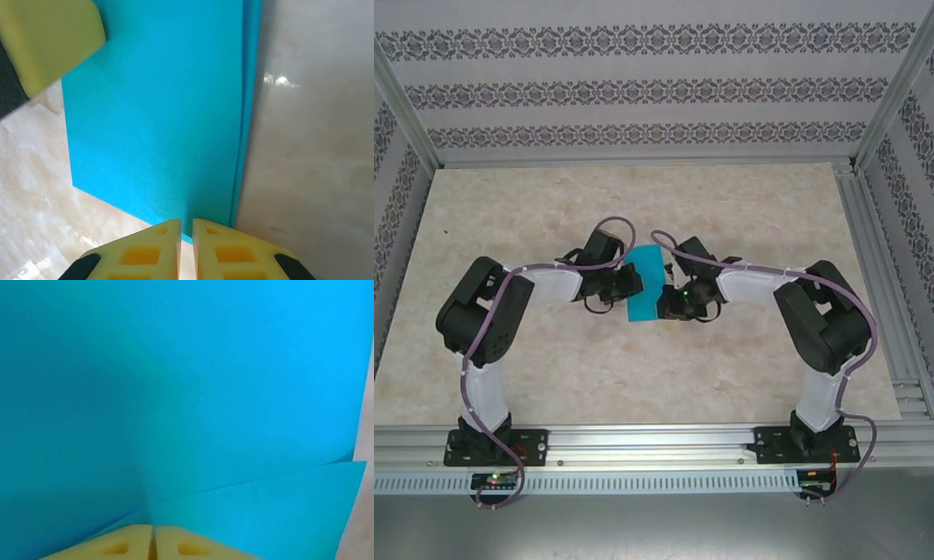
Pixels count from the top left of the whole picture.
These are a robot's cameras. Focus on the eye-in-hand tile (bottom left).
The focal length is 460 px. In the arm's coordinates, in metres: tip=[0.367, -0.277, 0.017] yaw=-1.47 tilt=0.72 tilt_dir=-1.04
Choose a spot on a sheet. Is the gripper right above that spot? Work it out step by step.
Sheet: pixel (169, 305)
Spot straight below the gripper: (146, 540)
Offset right in the image ≈ 0.005 m
Offset up in the image ≈ 0.049 m
Image right, in the arm's axes = (cos(yaw), sin(yaw)) = (cos(-1.47), sin(-1.47)) = (0.101, -0.995)
Image up, in the arm's axes = (-sin(yaw), cos(yaw)) = (0.995, 0.101)
Move = offset right × image right + offset up × image up = 0.005 × (0.101, -0.995) + 0.049 × (0.995, 0.101) = (0.049, 0.000) m
New position = tip + move = (0.367, -0.277) + (0.049, 0.000) = (0.416, -0.277) m
Length of the move = √(0.049² + 0.000²) = 0.049 m
Lined up (within 0.02 m)? 0.049 ≥ 0.02, so no
